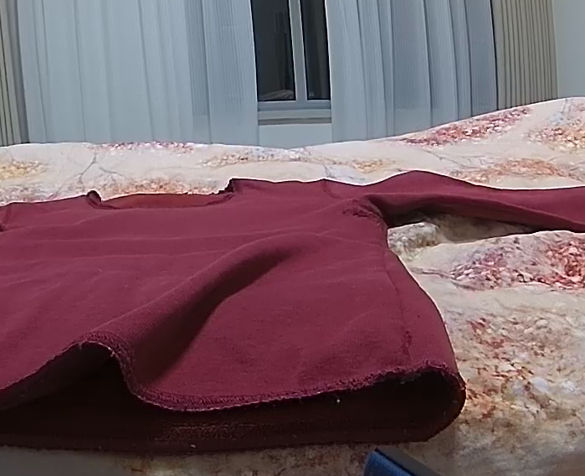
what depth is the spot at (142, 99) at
2944 mm

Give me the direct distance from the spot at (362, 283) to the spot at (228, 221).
244 mm

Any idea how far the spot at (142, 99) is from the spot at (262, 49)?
1023 mm

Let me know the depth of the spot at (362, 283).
373 mm

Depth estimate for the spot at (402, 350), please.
284 mm

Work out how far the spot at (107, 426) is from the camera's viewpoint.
258 mm

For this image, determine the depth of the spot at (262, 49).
3672 mm

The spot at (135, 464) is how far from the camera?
257 mm

